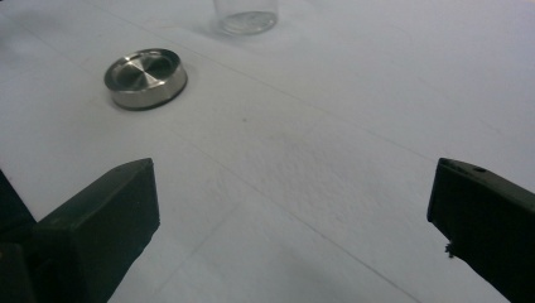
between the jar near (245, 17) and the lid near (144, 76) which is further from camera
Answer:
jar
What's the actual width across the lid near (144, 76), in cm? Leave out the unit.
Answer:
6.7
